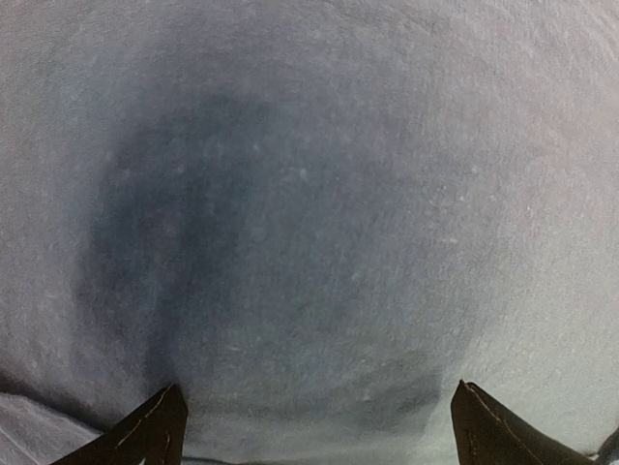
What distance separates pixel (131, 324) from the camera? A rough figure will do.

9 centimeters

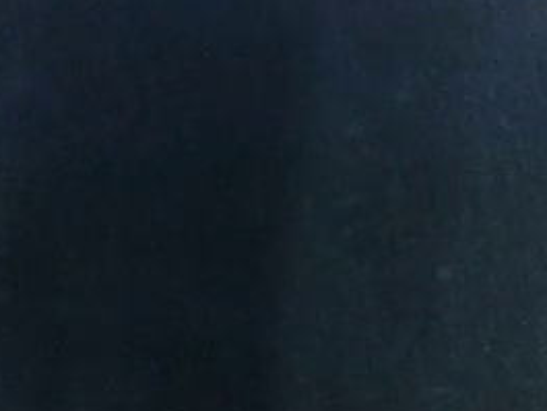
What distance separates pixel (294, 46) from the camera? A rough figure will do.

9 centimeters

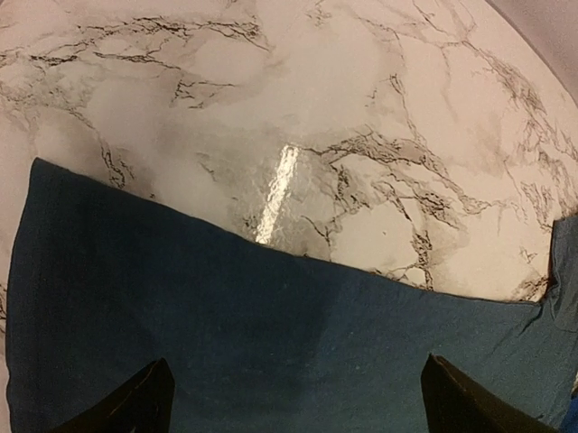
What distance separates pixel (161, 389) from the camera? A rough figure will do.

9 centimeters

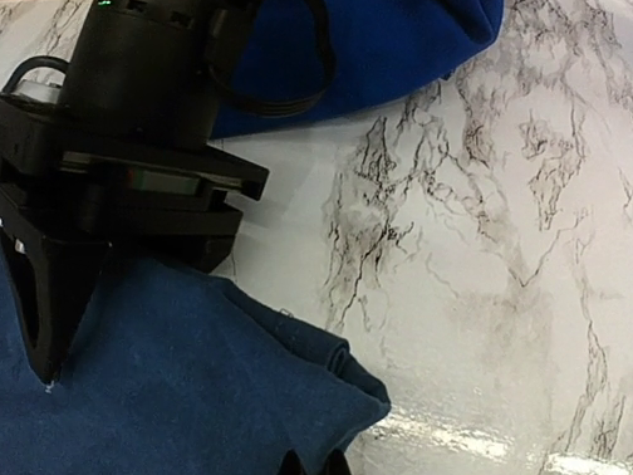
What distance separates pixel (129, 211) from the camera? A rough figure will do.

11 centimeters

